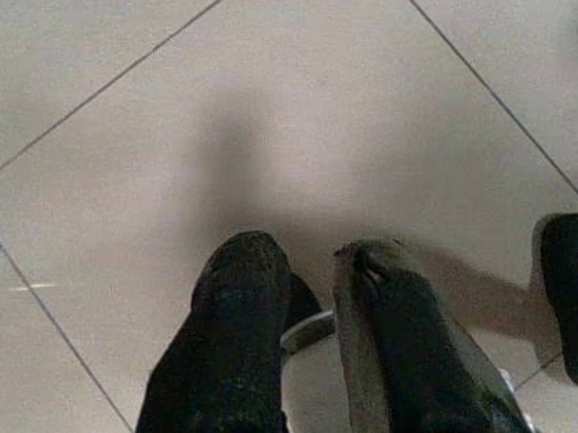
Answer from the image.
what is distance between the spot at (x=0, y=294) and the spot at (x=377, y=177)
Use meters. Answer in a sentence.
The 3D distance between the spot at (x=0, y=294) and the spot at (x=377, y=177) comes to 0.445 m.

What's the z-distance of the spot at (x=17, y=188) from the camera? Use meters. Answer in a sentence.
From the lens, the spot at (x=17, y=188) is about 0.636 m away.

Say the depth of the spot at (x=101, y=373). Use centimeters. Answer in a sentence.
The spot at (x=101, y=373) sits 61.3 cm from the camera.

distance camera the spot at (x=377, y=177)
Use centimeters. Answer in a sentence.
The distance from the camera to the spot at (x=377, y=177) is 63.5 cm.

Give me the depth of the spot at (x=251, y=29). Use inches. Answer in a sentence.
The spot at (x=251, y=29) has a depth from the camera of 25.6 in.

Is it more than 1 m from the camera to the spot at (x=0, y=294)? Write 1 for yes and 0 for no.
0

